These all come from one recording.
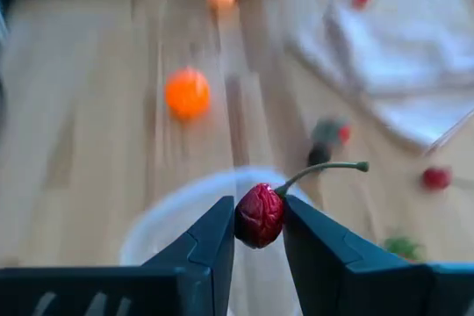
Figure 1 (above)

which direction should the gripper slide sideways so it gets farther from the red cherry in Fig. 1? left
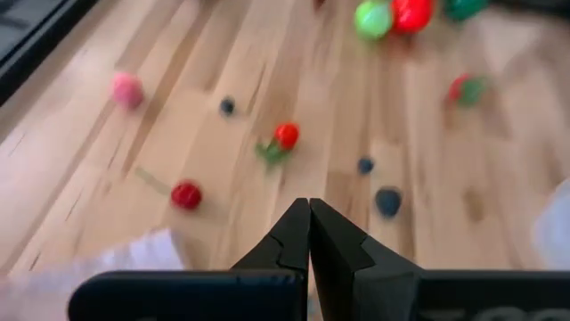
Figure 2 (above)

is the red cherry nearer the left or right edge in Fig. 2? left
